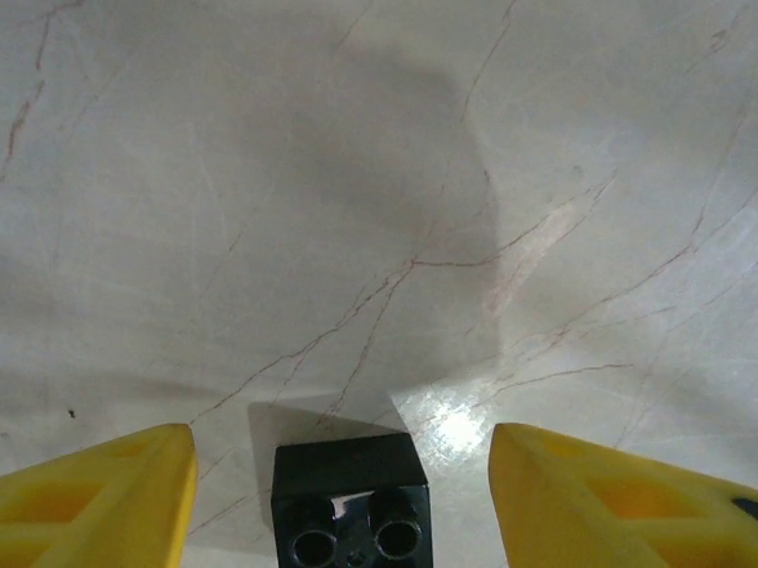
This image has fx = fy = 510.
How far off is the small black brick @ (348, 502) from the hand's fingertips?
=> My estimate: 1.4 cm.
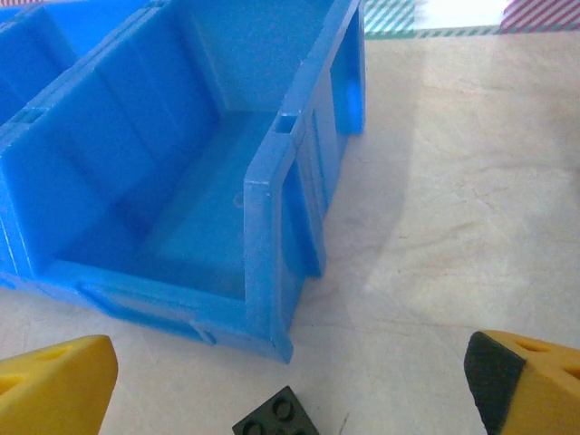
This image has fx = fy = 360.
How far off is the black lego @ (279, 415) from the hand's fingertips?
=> My estimate: 9.1 cm.
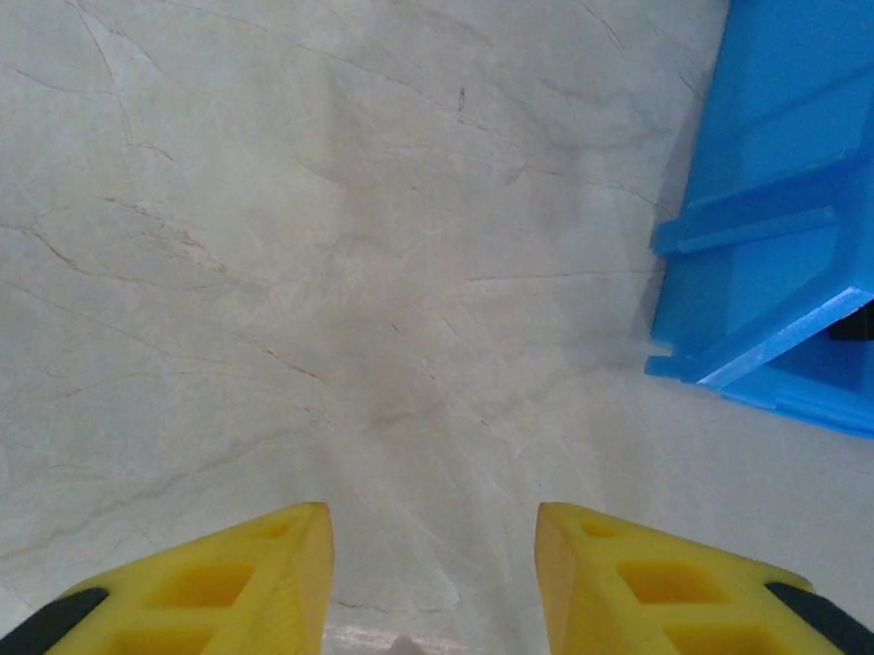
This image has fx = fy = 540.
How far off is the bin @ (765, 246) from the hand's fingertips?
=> My estimate: 16.8 cm.
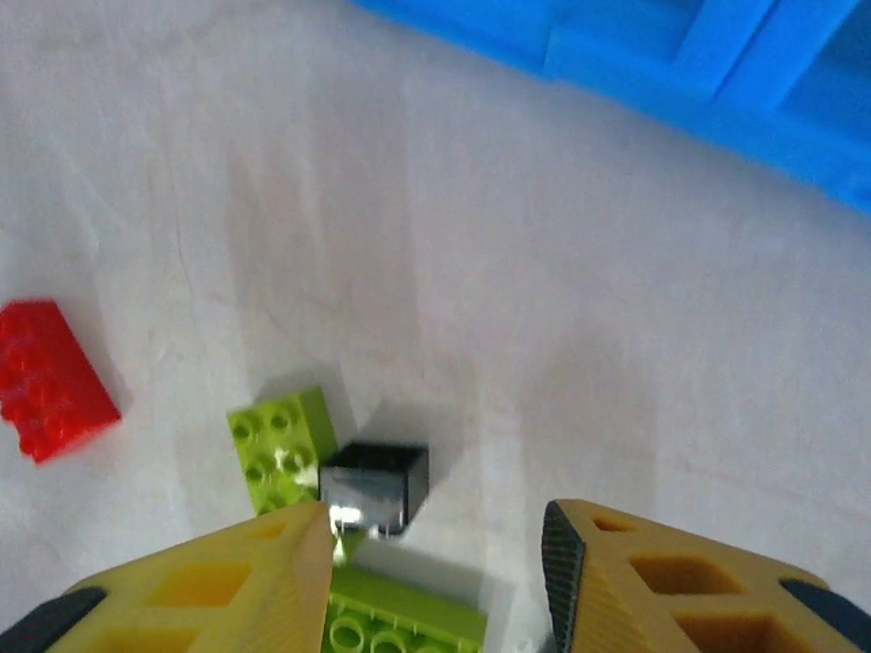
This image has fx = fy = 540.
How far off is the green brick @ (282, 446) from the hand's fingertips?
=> My estimate: 11.5 cm.
